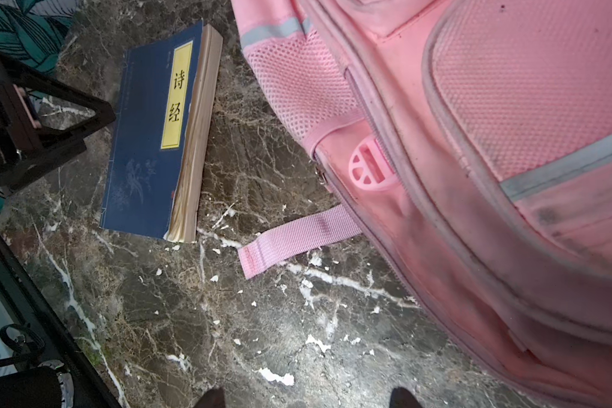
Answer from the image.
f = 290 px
Q1. Which direction of camera yaw, right or left, would bring the blue cover at pixel [145, 168] closer to the middle of the image?
A1. left

Q2. If an object at the centre and the blue cover at pixel [145, 168] were listed from right to left, would the blue cover at pixel [145, 168] be listed after or before the centre object?
A2. after

Q3. Is the bag at pixel [500, 109] farther from the right or left edge of the photo?
A3. left

